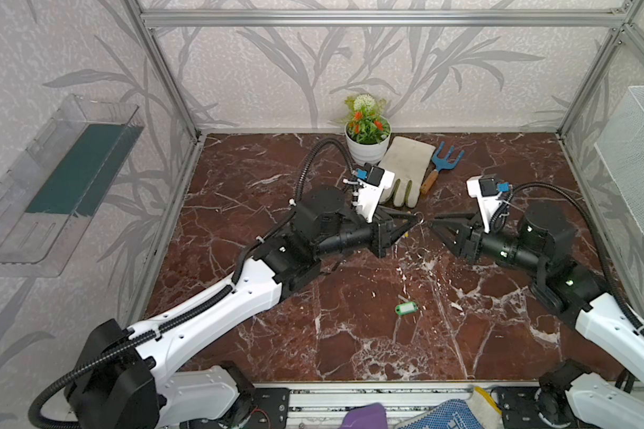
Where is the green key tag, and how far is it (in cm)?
(403, 308), 88.0 cm
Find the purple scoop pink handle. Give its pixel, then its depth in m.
(365, 428), 0.726 m
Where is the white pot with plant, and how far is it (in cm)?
(368, 128), 102.8 cm
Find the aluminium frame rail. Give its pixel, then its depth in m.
(150, 16), 0.959 m
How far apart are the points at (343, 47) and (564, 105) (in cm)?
71.6
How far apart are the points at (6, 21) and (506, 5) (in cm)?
101.2
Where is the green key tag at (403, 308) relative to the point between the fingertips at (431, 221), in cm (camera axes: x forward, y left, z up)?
15.9, 3.5, -22.0
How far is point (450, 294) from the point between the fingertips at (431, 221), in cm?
28.0
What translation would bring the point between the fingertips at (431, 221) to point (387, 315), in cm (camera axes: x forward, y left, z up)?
15.4, 7.2, -23.3
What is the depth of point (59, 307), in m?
0.738
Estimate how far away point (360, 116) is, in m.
1.010
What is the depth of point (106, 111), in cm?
88.2
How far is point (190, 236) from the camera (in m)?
1.005
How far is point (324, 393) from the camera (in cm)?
78.5
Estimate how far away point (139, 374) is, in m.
0.397
